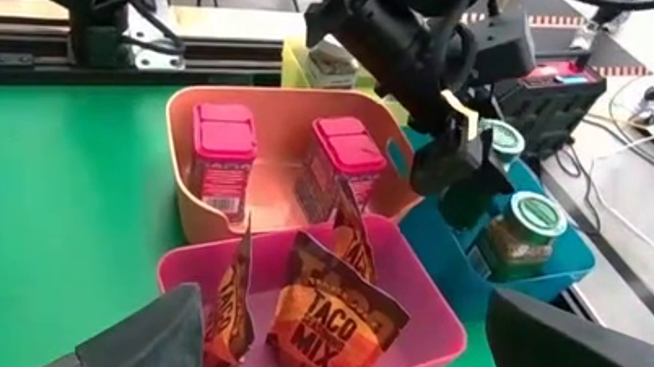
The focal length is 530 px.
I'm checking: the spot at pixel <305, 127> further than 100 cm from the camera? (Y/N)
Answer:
N
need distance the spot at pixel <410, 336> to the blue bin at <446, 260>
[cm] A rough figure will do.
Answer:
7 cm
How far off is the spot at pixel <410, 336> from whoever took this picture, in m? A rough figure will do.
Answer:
0.39 m
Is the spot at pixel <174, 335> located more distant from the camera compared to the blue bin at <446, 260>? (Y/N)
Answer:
N
